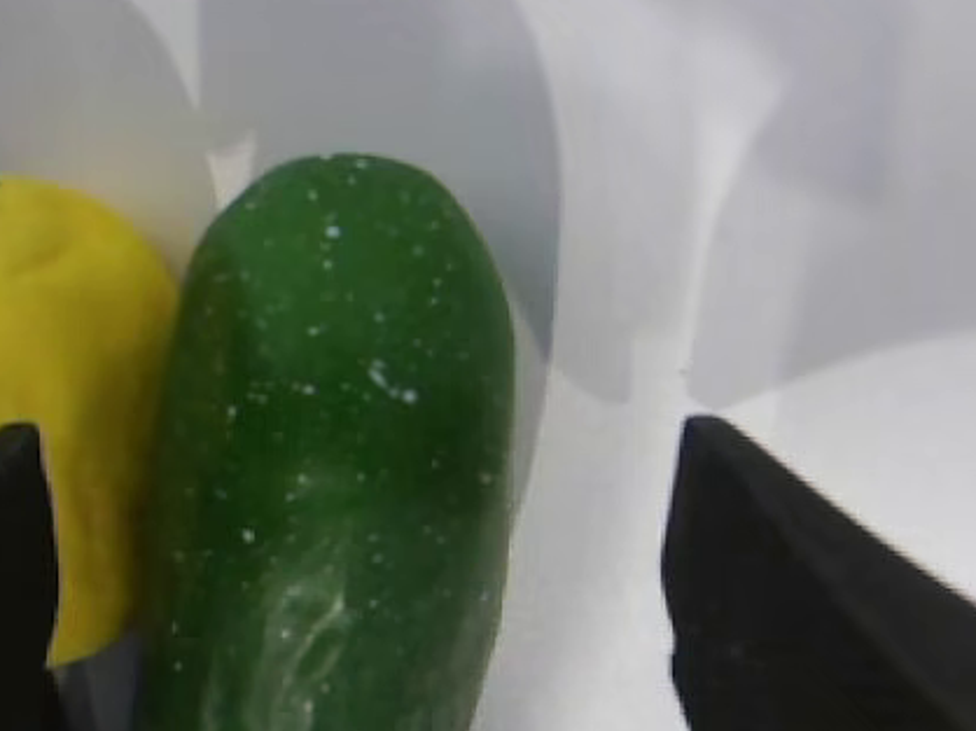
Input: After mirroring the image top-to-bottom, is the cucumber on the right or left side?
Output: left
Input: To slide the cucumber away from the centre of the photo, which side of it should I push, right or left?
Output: right
